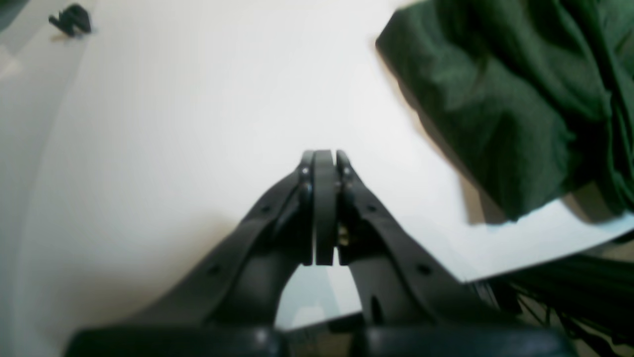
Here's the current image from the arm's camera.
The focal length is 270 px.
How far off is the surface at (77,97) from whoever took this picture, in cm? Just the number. 27
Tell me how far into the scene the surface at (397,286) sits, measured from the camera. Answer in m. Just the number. 0.06
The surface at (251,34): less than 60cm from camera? Yes.
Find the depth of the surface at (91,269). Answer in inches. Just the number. 9
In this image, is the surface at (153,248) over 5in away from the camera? Yes.
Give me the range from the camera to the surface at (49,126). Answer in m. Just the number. 0.27
